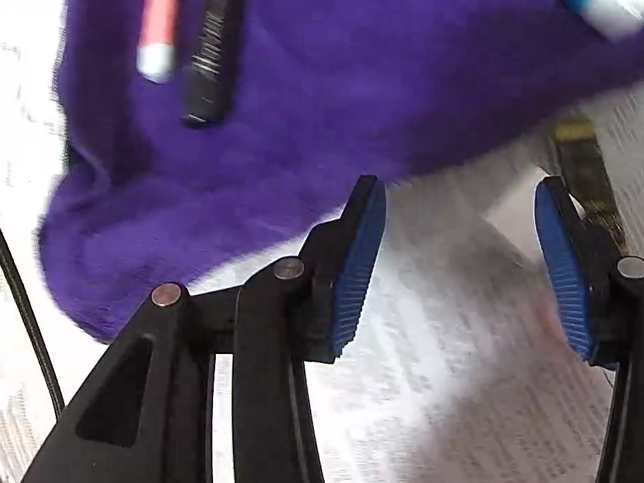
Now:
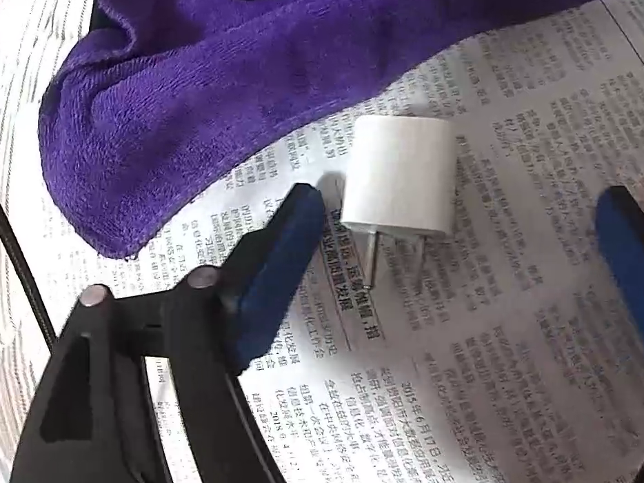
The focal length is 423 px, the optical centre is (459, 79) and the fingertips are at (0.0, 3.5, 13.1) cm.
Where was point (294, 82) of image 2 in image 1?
[237, 236]
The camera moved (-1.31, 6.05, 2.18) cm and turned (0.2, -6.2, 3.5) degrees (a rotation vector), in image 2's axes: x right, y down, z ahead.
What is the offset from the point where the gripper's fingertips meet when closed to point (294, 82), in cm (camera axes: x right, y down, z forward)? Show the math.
In image 1: (237, 236)
Lens distortion: too large to triangulate
Estimated depth ≈ 11.6 cm
Right of the camera ≈ -4.8 cm
Down from the camera ≈ 0.1 cm
Offset = (right, down, depth) − fingertips = (-4.8, 0.1, 11.6) − (0.0, 3.5, 13.1) = (-4.8, -3.4, -1.5) cm
If I closed now, would that point be between the fingertips? no
